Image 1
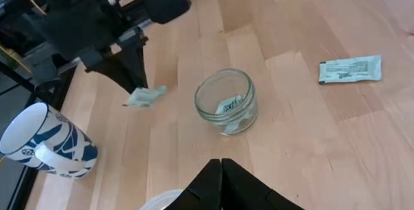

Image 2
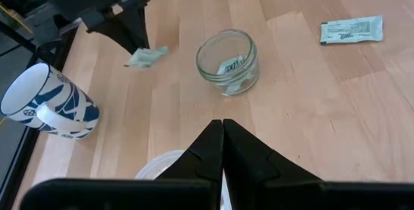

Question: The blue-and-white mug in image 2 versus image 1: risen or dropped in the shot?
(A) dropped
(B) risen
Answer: (B)

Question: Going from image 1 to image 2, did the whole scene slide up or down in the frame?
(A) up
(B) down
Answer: (A)

